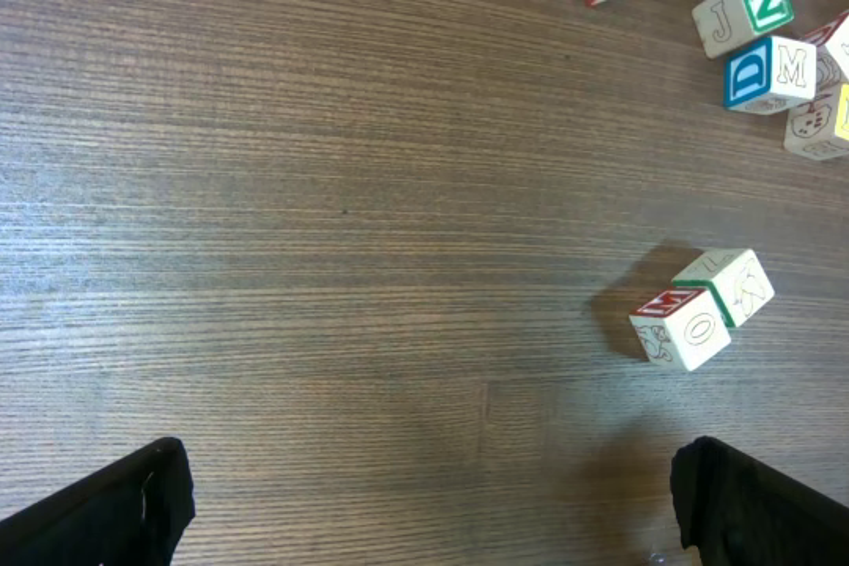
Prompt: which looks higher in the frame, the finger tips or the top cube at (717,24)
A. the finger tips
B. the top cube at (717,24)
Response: B

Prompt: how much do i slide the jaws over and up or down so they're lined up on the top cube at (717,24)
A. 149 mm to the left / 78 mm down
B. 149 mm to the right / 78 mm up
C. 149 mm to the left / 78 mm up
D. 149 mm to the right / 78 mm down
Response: B

